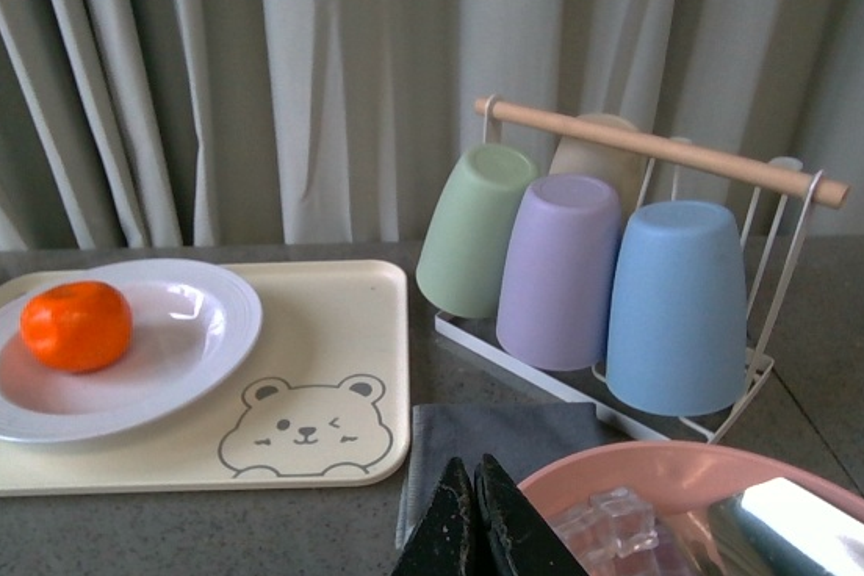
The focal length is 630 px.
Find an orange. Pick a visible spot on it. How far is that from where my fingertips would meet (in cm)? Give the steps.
Where the fingertips would meet: pixel (470, 474), depth: about 10.0 cm
Orange: pixel (79, 323), depth: about 44.2 cm
Forward = object depth - fingertip depth = 44.2 - 10.0 = 34.2 cm
Right of the fingertips: about -25.2 cm
Down from the fingertips: about -3.1 cm
Straight-line distance = sqrt(forward^2 + right^2 + down^2) = sqrt(34.2^2 + (-25.2)^2 + (-3.1)^2) = 42.6 cm
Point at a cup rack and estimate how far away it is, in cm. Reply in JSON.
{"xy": [781, 177], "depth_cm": 33.6}
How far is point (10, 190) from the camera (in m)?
0.630
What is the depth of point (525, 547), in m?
0.077
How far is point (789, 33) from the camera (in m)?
0.552
